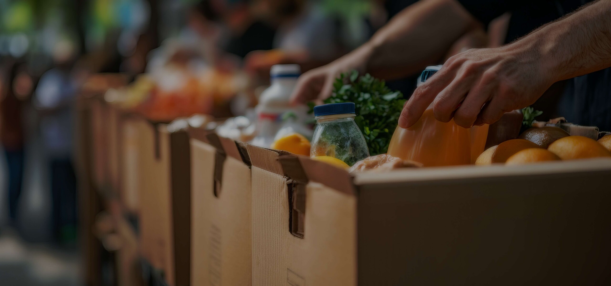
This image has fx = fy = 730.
| the orange at (504, 151) camera depth | 80.8 cm |
| the spot at pixel (244, 212) camera depth | 86.7 cm |
| the plastic water bottle at (278, 105) rearward offset from the orange juice bottle at (438, 140) | 37.2 cm |
| the parsley bunch at (370, 107) depth estimate | 99.3 cm |
